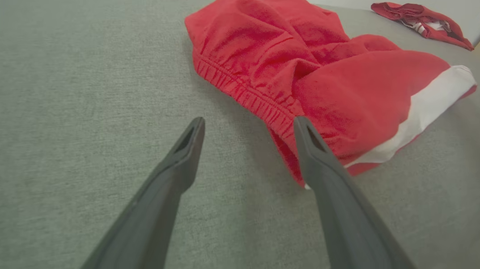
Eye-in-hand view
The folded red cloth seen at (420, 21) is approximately 0.05 m in width.
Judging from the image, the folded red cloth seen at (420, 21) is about 0.23 m long.
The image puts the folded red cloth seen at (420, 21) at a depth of 0.44 m.
